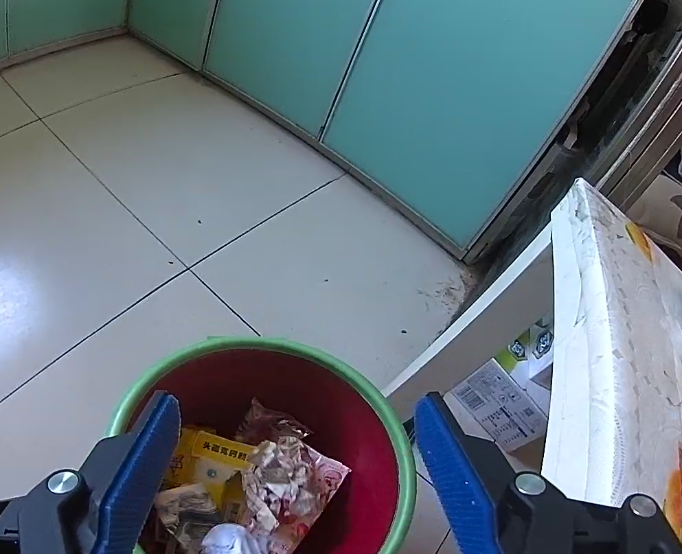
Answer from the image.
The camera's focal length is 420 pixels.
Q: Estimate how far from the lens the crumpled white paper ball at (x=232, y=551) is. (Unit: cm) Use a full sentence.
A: Relative to the camera, the crumpled white paper ball at (x=232, y=551) sits at a depth of 26.5 centimeters.
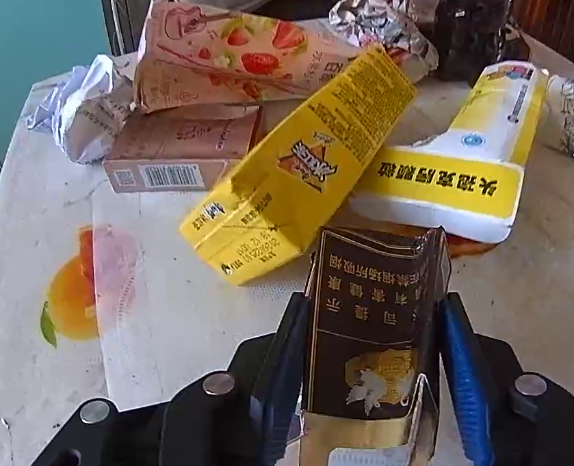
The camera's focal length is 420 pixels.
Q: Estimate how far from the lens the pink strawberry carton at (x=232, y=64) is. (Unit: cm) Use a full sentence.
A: Relative to the camera, the pink strawberry carton at (x=232, y=64) sits at a depth of 22.7 centimeters.
